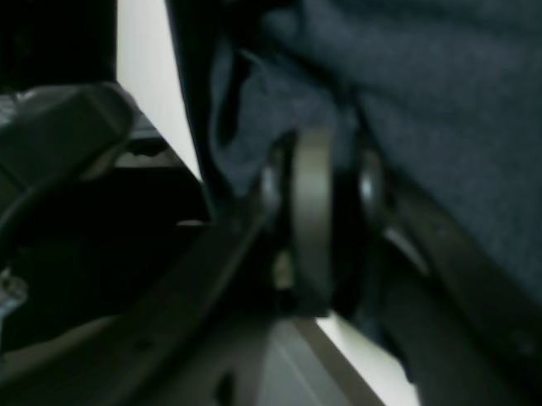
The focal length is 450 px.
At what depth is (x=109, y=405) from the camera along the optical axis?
5.3cm

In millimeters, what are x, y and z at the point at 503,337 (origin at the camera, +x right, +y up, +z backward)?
(30, -18, -56)

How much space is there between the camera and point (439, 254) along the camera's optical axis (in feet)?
0.239

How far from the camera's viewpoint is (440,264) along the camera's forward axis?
0.232ft

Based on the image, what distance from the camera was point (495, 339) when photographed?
0.056 metres

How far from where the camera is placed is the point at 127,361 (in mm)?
59

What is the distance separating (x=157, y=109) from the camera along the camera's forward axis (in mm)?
424

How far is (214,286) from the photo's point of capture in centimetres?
7.3

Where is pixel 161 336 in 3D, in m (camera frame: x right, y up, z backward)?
(-0.014, -0.018, -0.063)

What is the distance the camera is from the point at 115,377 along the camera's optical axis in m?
0.057

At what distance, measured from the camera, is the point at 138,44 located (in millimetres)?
431
